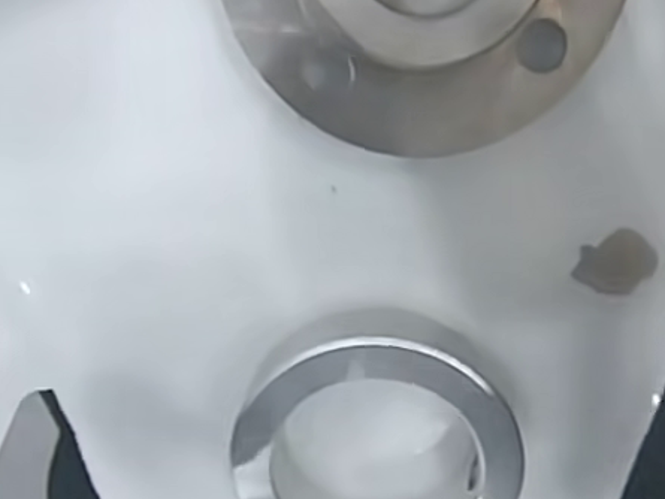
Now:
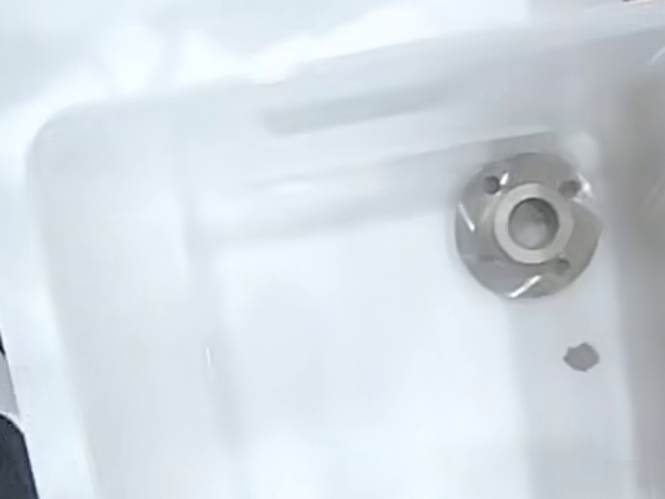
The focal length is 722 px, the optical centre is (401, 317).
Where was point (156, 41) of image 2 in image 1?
out of view
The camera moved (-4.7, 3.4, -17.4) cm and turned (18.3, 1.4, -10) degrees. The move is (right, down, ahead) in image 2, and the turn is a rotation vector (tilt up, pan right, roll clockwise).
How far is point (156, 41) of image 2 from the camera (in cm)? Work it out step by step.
Match in image 1: out of view, so can't triangulate
Depth by eye ≈ 27.8 cm
